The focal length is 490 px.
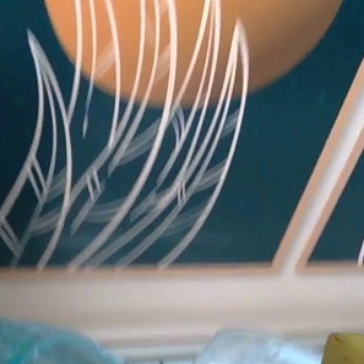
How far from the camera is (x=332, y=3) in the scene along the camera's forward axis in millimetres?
390

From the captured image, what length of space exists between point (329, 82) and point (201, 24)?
5.19 inches

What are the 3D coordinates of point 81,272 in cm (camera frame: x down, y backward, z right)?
(9.5, -49.8, -10.5)

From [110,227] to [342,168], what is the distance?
236 mm

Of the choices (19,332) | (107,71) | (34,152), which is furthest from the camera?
(34,152)

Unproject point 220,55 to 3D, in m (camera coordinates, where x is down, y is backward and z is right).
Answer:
(-0.100, -0.392, 0.029)

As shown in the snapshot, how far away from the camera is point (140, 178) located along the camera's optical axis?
0.445 meters

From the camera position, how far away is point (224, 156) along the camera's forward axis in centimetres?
45.4

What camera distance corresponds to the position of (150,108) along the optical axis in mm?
403

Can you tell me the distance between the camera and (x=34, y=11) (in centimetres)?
33.0

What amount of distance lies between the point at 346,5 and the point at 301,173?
0.533 feet

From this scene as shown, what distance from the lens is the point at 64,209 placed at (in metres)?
0.443

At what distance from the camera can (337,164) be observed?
49.7 cm

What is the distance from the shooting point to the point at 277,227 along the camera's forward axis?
0.530 metres

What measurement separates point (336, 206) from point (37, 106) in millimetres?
330

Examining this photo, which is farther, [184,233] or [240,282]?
[240,282]

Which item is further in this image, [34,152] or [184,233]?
[184,233]

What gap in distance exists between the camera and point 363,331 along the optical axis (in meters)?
0.687

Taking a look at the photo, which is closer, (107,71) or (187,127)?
(107,71)

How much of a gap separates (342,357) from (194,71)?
327mm

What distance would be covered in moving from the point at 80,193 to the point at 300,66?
21.9 centimetres

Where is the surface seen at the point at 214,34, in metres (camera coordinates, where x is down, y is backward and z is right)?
(-0.114, -0.379, 0.025)

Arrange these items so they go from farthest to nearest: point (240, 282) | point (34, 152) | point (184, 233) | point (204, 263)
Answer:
1. point (240, 282)
2. point (204, 263)
3. point (184, 233)
4. point (34, 152)
